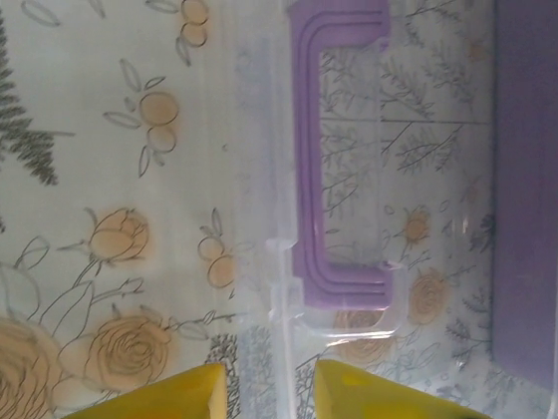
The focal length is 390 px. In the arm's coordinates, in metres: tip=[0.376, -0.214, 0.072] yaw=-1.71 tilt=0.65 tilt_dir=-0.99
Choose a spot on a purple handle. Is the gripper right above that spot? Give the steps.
Purple handle: pixel (324, 23)
Spot straight below the gripper: (196, 329)
Gap right in the picture ≈ 0.056 m
Gap up in the picture ≈ 0.120 m
Picture right, in the arm's axes = (cos(yaw), sin(yaw)) = (cos(-1.71), sin(-1.71)) = (-0.139, -0.990)
Picture up, in the arm's axes = (-sin(yaw), cos(yaw)) = (0.990, -0.139)
Move = gap right × picture right + gap up × picture up = 0.056 × (-0.139, -0.990) + 0.120 × (0.990, -0.139) = (0.111, -0.072) m
New position = tip + move = (0.376, -0.214) + (0.111, -0.072) = (0.487, -0.286) m
Length of the move = √(0.111² + (-0.072)²) = 0.132 m
Lined up (within 0.02 m)? 0.132 ≥ 0.02, so no
